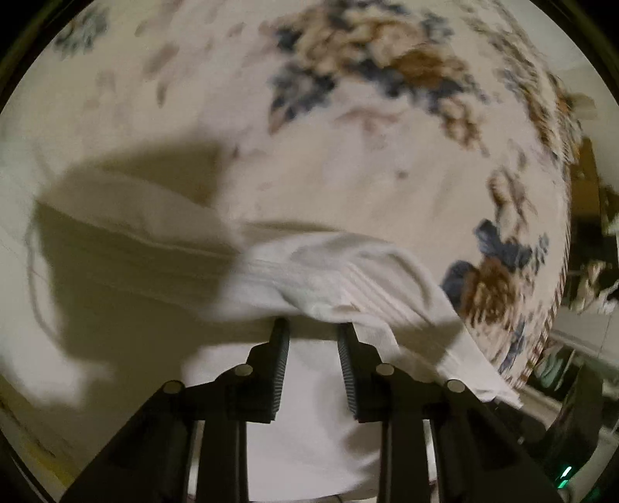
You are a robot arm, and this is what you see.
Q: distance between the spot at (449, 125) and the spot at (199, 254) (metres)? 0.20 m
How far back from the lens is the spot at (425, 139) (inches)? 5 in
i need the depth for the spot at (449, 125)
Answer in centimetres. 14 cm
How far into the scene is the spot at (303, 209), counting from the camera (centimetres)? 12 cm
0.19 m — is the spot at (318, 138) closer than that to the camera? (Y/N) Y
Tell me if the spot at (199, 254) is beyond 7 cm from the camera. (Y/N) Y
